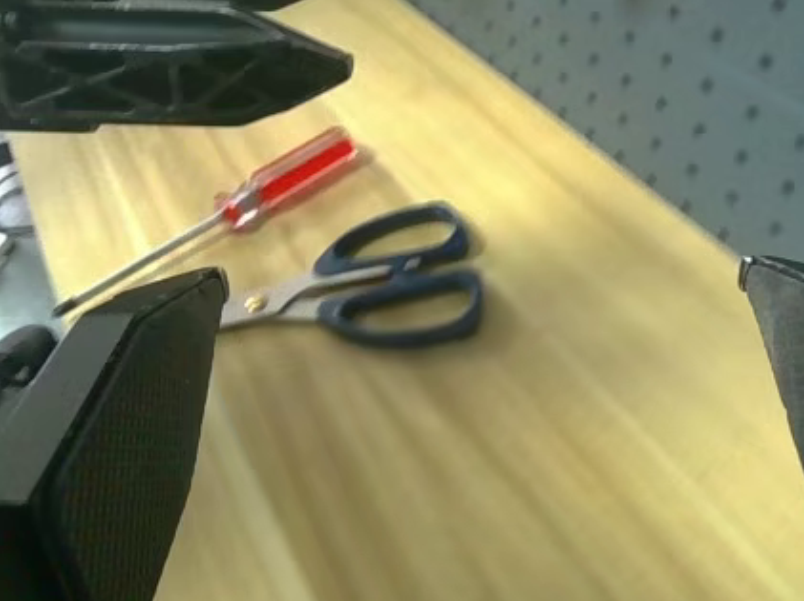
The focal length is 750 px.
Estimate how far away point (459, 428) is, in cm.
28.1
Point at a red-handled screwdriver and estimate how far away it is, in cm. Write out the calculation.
Location: (327, 153)
Opposite edges: (58, 315), (352, 140)
Apparent size = sqrt((352 - 58)**2 + (315 - 140)**2) = 342 px
Actual size ~ 17.1 cm
Distance from the camera = focal length * actual size / apparent size = 750 * 17.1 / 342 = 37.5 cm
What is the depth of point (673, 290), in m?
0.307
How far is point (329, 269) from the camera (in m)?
0.345
